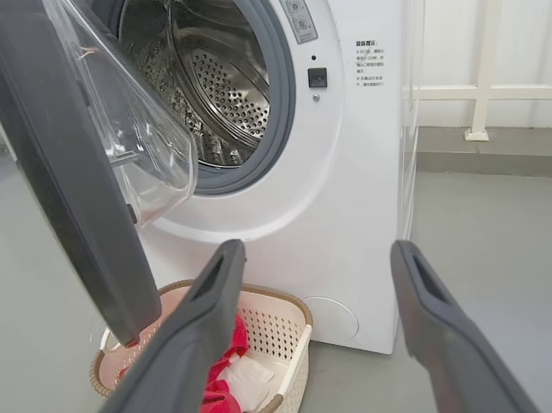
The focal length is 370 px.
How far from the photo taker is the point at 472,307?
0.647 m

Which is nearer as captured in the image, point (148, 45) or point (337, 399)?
point (337, 399)

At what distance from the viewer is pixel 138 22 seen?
24.45 inches

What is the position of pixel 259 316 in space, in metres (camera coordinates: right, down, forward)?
(-0.026, 0.174, 0.599)

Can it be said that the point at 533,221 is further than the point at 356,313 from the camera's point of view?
Yes

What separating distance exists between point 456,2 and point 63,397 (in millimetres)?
1274

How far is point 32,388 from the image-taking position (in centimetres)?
66.7

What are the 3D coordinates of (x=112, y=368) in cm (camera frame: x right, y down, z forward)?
(-22.5, 22.4, 53.5)

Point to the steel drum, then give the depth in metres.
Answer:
(216, 87), 0.784 metres

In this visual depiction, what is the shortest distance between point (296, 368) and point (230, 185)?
255 millimetres

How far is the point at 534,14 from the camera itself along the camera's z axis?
933mm

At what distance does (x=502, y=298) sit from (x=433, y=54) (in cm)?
74.3

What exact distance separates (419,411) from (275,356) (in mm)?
226

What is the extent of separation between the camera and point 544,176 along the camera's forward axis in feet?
3.290

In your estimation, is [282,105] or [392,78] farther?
[282,105]

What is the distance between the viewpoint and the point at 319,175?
46.3 centimetres

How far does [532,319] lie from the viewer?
60.1 cm

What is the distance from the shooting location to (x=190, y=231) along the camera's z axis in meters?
0.602
